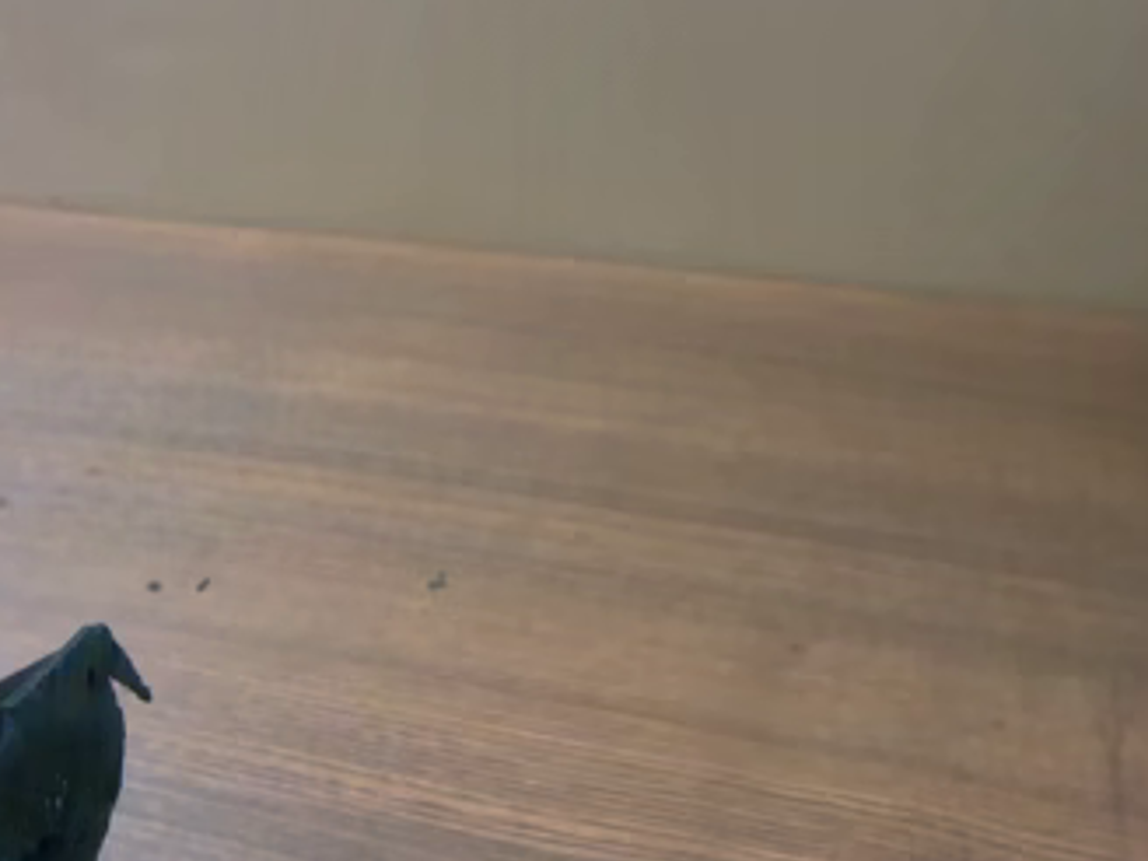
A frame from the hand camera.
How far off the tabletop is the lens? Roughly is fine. 262 mm
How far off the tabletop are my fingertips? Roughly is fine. 191 mm
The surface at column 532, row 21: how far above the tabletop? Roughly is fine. 134 mm
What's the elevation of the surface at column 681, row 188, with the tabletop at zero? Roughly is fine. 47 mm
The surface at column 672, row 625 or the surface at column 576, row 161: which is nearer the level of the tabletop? the surface at column 672, row 625
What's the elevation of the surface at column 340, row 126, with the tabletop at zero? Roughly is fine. 67 mm
